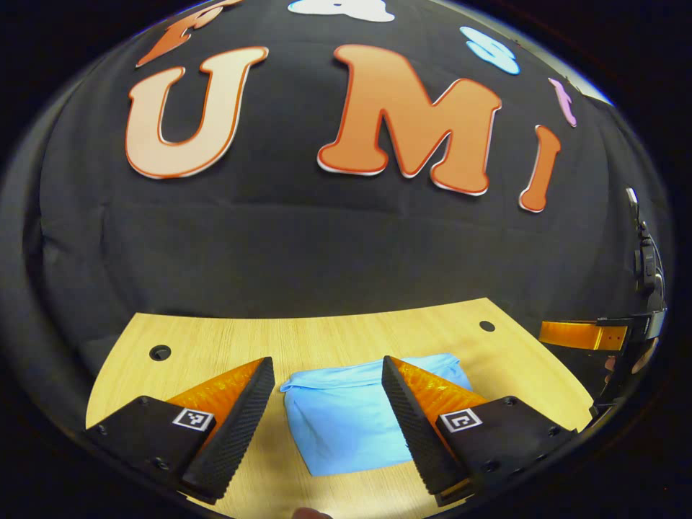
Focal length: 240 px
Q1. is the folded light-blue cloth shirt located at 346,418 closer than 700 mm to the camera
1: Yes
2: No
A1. 1

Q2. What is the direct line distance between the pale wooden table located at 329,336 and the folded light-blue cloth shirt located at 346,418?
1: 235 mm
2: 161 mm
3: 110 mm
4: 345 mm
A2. 1

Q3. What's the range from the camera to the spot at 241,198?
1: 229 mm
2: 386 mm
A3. 2

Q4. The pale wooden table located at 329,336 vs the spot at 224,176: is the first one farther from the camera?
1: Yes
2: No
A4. 1

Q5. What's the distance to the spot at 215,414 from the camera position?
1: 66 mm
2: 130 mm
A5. 1

